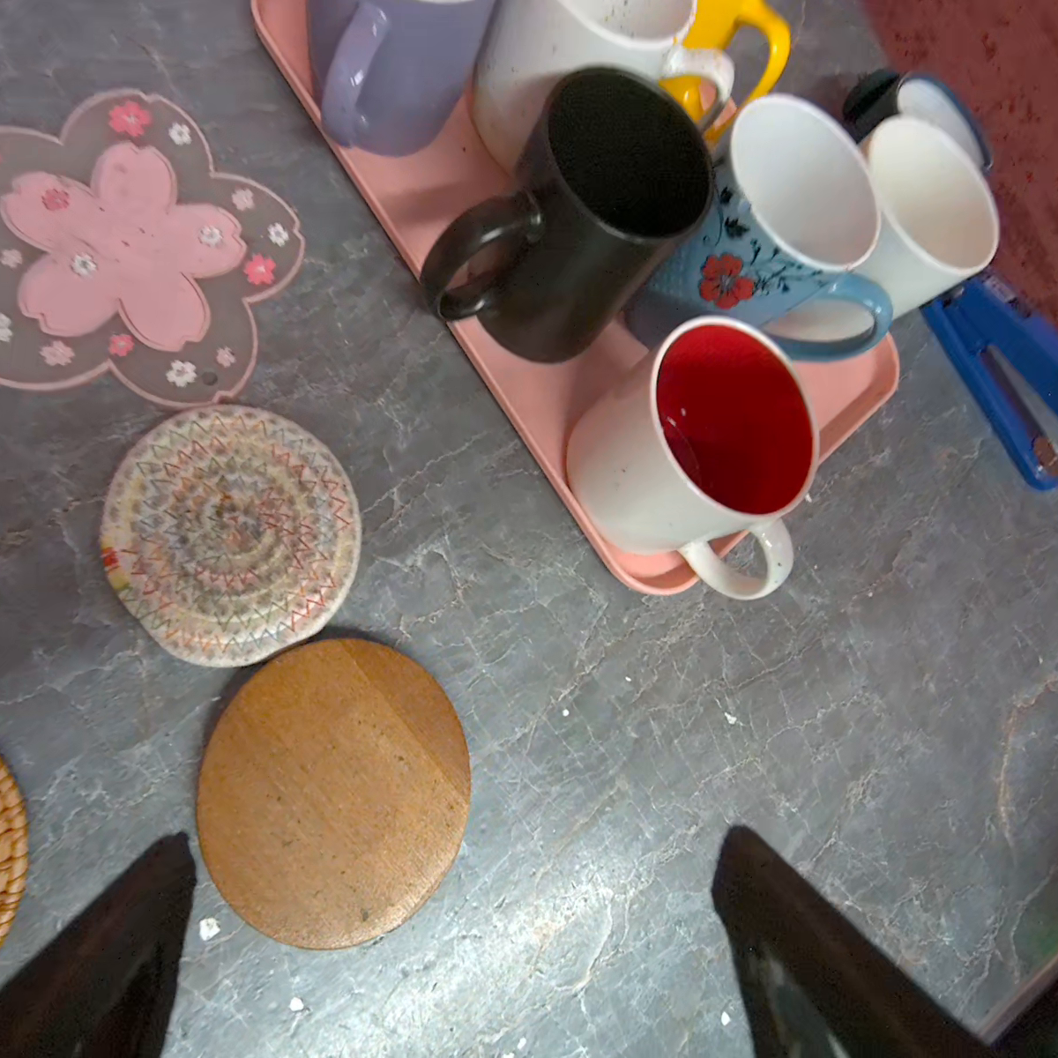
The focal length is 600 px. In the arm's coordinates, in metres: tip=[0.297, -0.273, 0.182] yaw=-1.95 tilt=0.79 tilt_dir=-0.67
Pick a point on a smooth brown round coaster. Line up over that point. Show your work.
Smooth brown round coaster: pixel (334, 791)
Where the gripper would land: (338, 772)
Error right in the picture ≈ -0.001 m
Error up in the picture ≈ -0.007 m
Picture right, in the arm's axes = (cos(yaw), sin(yaw)) = (cos(-1.95), sin(-1.95)) = (-0.370, -0.929)
Picture up, in the arm's axes = (-sin(yaw), cos(yaw)) = (0.929, -0.370)
Move = error right × picture right + error up × picture up = -0.001 × (-0.370, -0.929) + (-0.007) × (0.929, -0.370) = (-0.006, 0.004) m
Target = tip + move = (0.297, -0.273) + (-0.006, 0.004) = (0.291, -0.269) m
Distance to move = √((-0.006)² + 0.004²) = 0.007 m
Lined up before the move (within 0.02 m)? 0.007 < 0.02, so yes
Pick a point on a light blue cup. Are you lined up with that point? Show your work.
Light blue cup: pixel (793, 163)
Where the gripper would land: (338, 772)
Error right in the picture ≈ 0.196 m
Error up in the picture ≈ 0.258 m
Picture right, in the arm's axes = (cos(yaw), sin(yaw)) = (cos(-1.95), sin(-1.95)) = (-0.370, -0.929)
Picture up, in the arm's axes = (-sin(yaw), cos(yaw)) = (0.929, -0.370)
Move = error right × picture right + error up × picture up = 0.196 × (-0.370, -0.929) + 0.258 × (0.929, -0.370) = (0.167, -0.278) m
Target = tip + move = (0.297, -0.273) + (0.167, -0.278) = (0.464, -0.551) m
Distance to move = √(0.167² + (-0.278)²) = 0.324 m
Lined up (within 0.02 m)? 0.324 ≥ 0.02, so no
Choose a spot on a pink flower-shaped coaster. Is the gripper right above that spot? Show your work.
Pink flower-shaped coaster: pixel (129, 248)
Where the gripper would land: (338, 772)
Error right in the picture ≈ -0.104 m
Error up in the picture ≈ 0.214 m
Picture right, in the arm's axes = (cos(yaw), sin(yaw)) = (cos(-1.95), sin(-1.95)) = (-0.370, -0.929)
Picture up, in the arm's axes = (-sin(yaw), cos(yaw)) = (0.929, -0.370)
Move = error right × picture right + error up × picture up = -0.104 × (-0.370, -0.929) + 0.214 × (0.929, -0.370) = (0.237, 0.017) m
Target = tip + move = (0.297, -0.273) + (0.237, 0.017) = (0.534, -0.256) m
Distance to move = √(0.237² + 0.017²) = 0.238 m
Lined up (within 0.02 m)? 0.238 ≥ 0.02, so no
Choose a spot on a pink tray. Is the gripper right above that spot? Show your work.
Pink tray: pixel (417, 189)
Where the gripper would land: (338, 772)
Error right in the picture ≈ 0.029 m
Error up in the picture ≈ 0.278 m
Picture right, in the arm's axes = (cos(yaw), sin(yaw)) = (cos(-1.95), sin(-1.95)) = (-0.370, -0.929)
Picture up, in the arm's axes = (-sin(yaw), cos(yaw)) = (0.929, -0.370)
Move = error right × picture right + error up × picture up = 0.029 × (-0.370, -0.929) + 0.278 × (0.929, -0.370) = (0.248, -0.130) m
Target = tip + move = (0.297, -0.273) + (0.248, -0.130) = (0.545, -0.403) m
Distance to move = √(0.248² + (-0.130)²) = 0.280 m
Lined up (within 0.02 m)? 0.280 ≥ 0.02, so no
